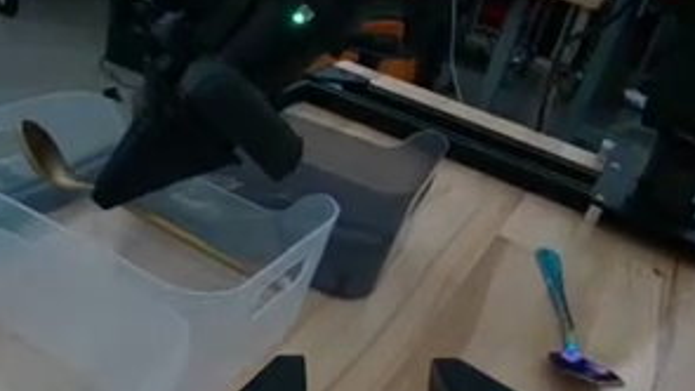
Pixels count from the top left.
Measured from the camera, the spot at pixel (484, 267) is 22.5 in away.
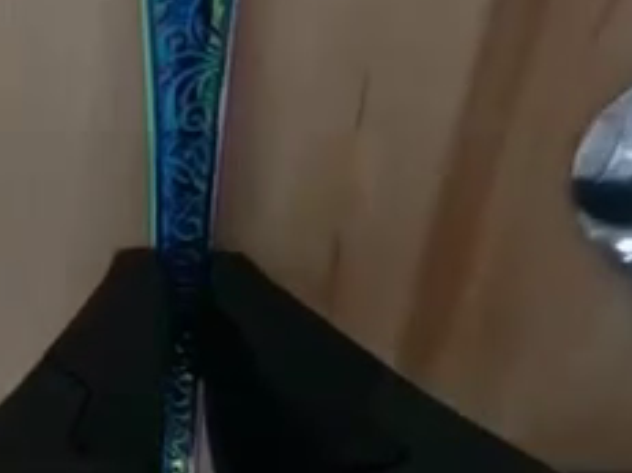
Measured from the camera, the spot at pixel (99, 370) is 2.8 in away.
